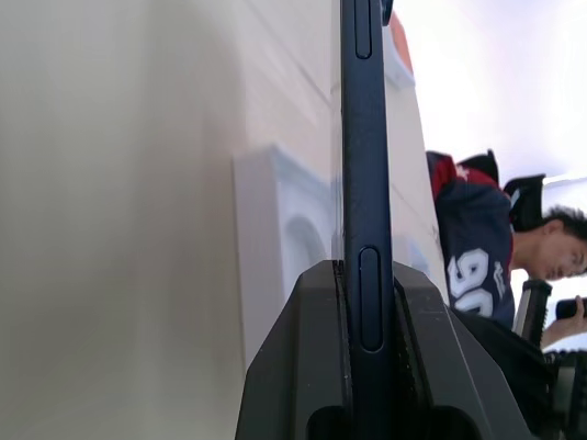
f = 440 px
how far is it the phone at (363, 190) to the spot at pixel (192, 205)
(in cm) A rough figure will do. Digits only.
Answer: 10
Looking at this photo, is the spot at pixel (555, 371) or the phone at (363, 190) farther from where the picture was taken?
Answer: spot at pixel (555, 371)
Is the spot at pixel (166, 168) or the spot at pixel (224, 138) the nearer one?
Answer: spot at pixel (166, 168)
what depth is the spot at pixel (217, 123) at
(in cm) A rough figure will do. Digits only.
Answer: 19
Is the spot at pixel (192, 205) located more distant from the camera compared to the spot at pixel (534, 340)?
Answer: No.
